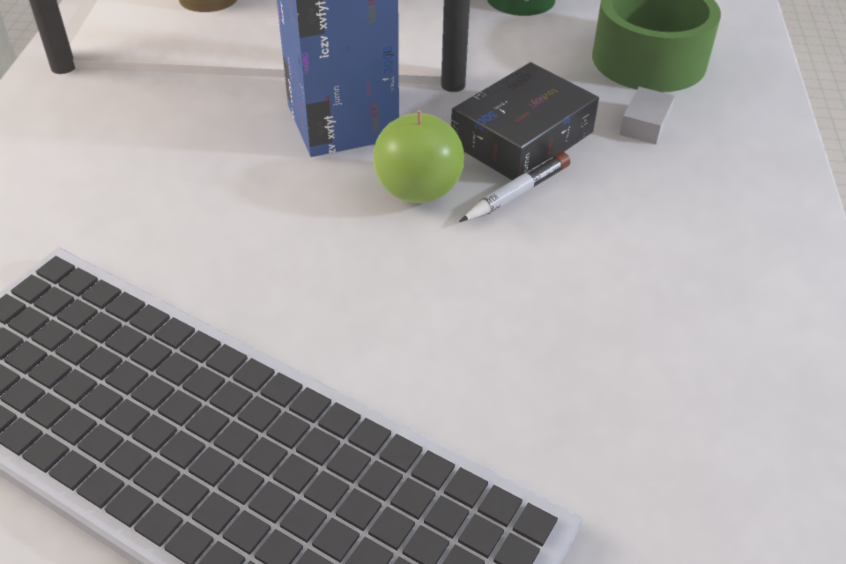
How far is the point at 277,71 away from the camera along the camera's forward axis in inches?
28.69

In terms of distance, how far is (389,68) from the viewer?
24.84 inches

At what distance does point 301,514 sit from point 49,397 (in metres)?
0.155

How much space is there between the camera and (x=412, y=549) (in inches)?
16.88

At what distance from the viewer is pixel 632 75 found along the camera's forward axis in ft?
2.363

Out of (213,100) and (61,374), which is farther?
(213,100)

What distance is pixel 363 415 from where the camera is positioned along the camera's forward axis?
486 millimetres

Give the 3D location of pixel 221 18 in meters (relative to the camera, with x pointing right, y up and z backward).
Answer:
(-0.171, 0.224, -0.781)

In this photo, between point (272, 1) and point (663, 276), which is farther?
point (272, 1)

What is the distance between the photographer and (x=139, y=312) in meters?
0.531

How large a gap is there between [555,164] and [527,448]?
0.763 ft

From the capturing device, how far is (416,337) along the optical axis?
54.3cm

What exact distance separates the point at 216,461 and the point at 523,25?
19.37 inches

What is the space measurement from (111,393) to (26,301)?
95mm

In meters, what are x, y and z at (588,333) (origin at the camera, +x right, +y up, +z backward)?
(0.098, -0.031, -0.547)

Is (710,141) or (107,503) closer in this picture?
(107,503)

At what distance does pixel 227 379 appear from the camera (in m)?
0.501
